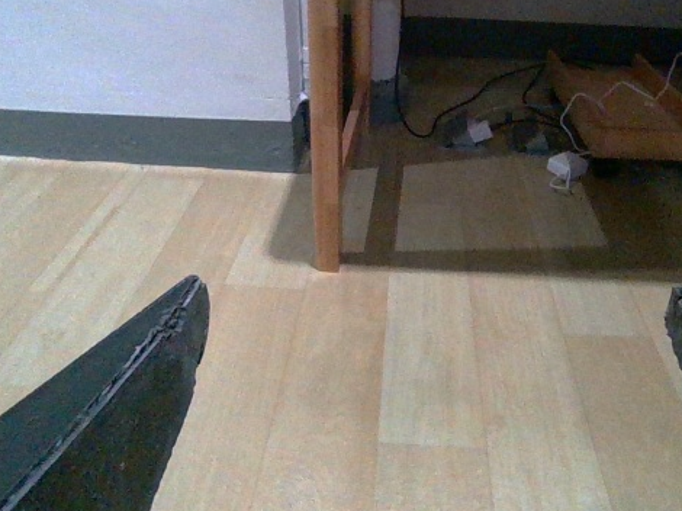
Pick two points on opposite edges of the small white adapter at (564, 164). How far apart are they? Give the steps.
True size ≈ 6.9 cm
Endpoints: (549, 157), (582, 173)
Size in the image = √((582 − 549)² + (173 − 157)²) = 37 px
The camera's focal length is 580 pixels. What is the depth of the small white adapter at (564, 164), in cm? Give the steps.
Distance from the camera = focal length × true size / size in the image = 580 × 6.9 / 37 = 108.2 cm
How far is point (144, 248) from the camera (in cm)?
92.4
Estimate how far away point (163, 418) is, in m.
0.084
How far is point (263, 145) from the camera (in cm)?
120.5
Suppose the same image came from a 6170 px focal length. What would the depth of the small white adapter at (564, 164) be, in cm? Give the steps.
Distance from the camera = focal length × true size / size in the image = 6170 × 6.9 / 37 = 1150.6 cm
